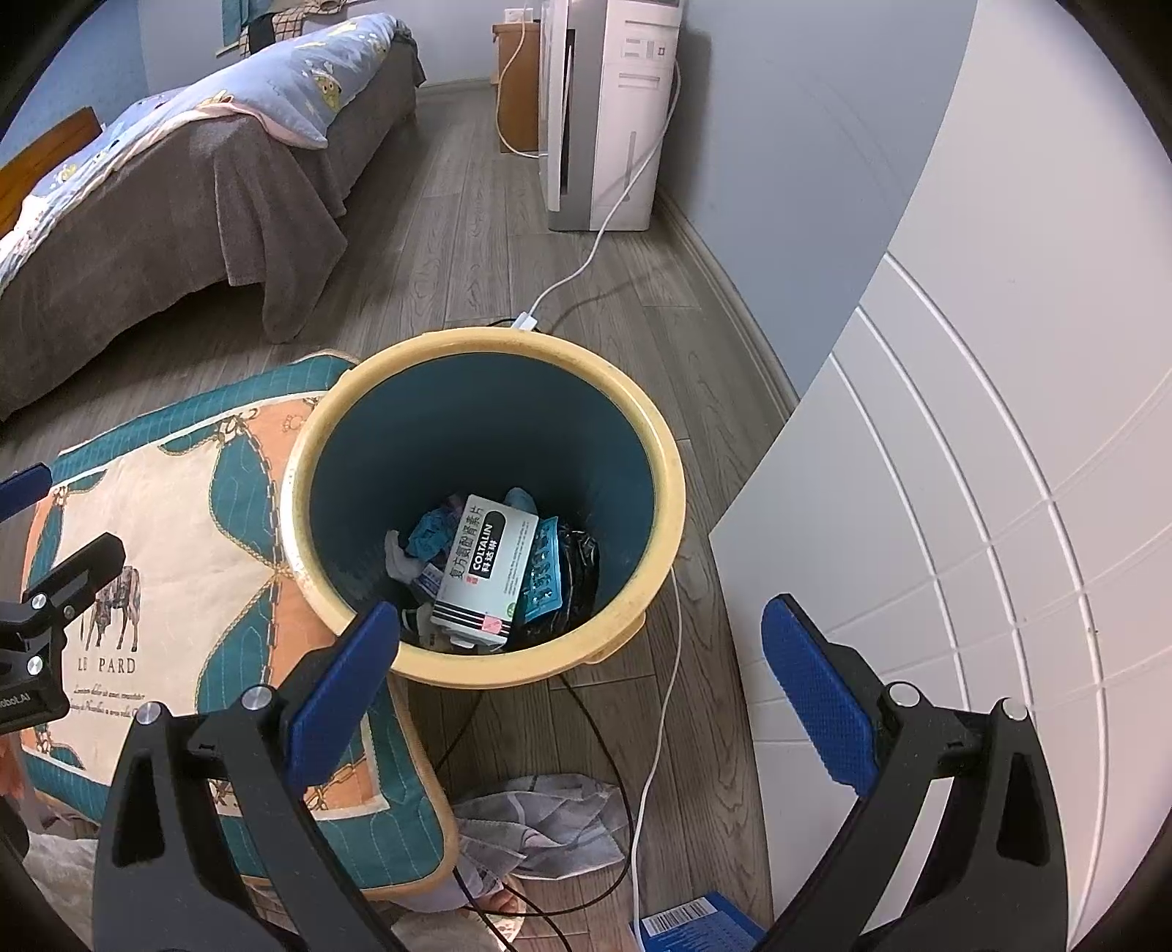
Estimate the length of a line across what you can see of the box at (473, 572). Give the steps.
True size ~ 6.9 cm
Opposite edges: (447, 564), (520, 587)
Size in pixels = sqrt((520 - 447)**2 + (587 - 564)**2) = 77 px
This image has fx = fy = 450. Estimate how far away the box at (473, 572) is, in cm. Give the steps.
Distance from the camera = focal length * true size / size in pixels = 450 * 6.9 / 77 = 40.3 cm
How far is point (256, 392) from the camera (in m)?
0.322
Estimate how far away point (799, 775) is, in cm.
31.2
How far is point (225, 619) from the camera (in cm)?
23.0
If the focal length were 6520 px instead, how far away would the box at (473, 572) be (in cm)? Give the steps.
Distance from the camera = focal length * true size / size in pixels = 6520 * 6.9 / 77 = 584.3 cm
